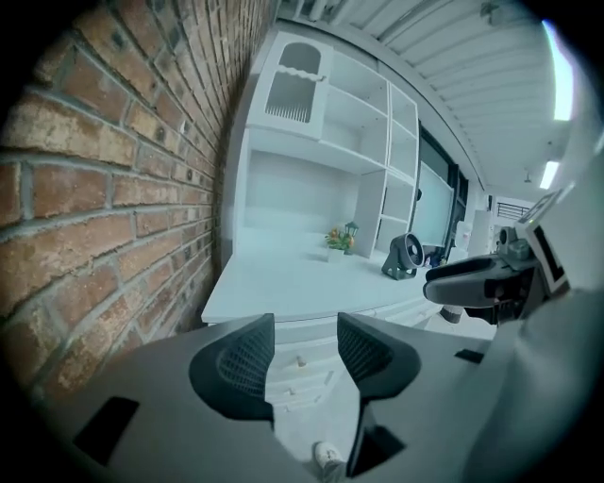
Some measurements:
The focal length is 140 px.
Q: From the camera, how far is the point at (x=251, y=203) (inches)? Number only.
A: 31.9
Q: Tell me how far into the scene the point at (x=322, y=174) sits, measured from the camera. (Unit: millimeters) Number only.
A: 887
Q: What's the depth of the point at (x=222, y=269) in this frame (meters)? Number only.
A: 0.833
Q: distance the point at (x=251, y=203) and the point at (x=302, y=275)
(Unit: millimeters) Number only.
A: 584
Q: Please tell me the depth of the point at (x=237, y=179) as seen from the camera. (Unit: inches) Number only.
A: 19.1
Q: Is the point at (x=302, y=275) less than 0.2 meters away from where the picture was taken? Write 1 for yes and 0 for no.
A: 0
